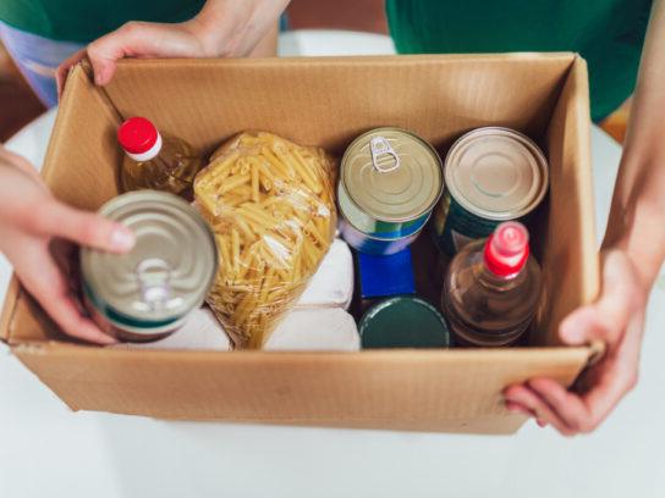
Please give distance of the bag of pasta at 265,227 from the spot at 258,164. (in cm) No need to be exact. Reply in plain English. -> I'd say 5 cm.
Give the depth of the metal can at 149,267 relative to the camera. (in cm) No need to be exact. Reply in plain English. -> Roughly 55 cm from the viewpoint.
Depth difference? the spot at 454,22 vs. the spot at 69,264. (in cm) No need to be exact. Reply in plain English. -> Depth difference is 21 cm.
Quick one: depth of the dark green can at 488,186 in cm? No need to be exact. Reply in plain English. -> Close to 69 cm.
From this vantage point, how far off is the bag of pasta at 265,227 in cm? No need to be exact. Reply in plain English. -> It's about 67 cm away.
